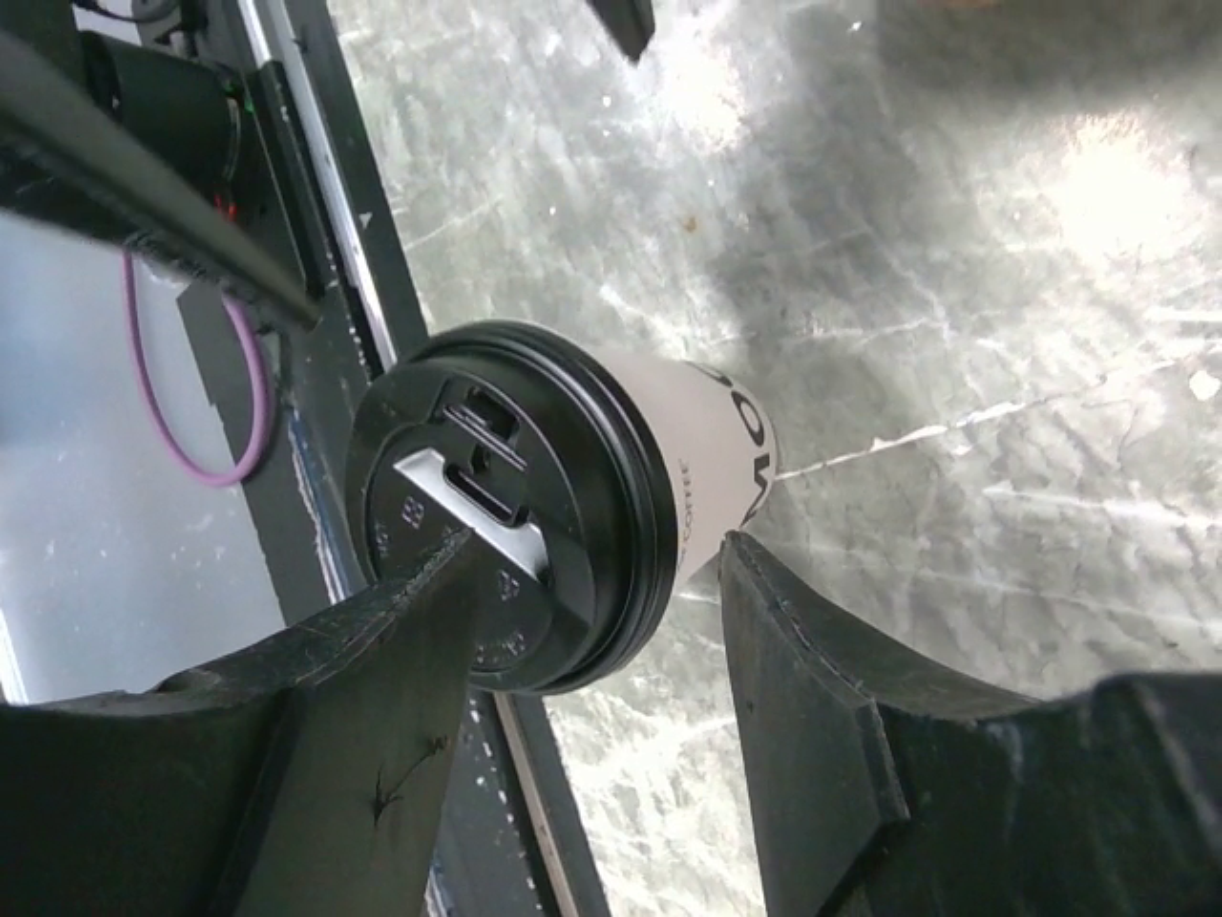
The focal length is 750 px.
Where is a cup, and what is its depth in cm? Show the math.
Location: (604, 467)
Endpoints: (405, 362), (673, 589)
Apparent size = √((673 − 405)² + (589 − 362)²) = 351 px
Real size ≈ 7.6 cm
Distance from the camera = focal length × real size / apparent size = 750 × 7.6 / 351 = 16.2 cm
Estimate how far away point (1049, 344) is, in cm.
21.3
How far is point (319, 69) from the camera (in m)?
0.351
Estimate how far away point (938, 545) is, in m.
0.235
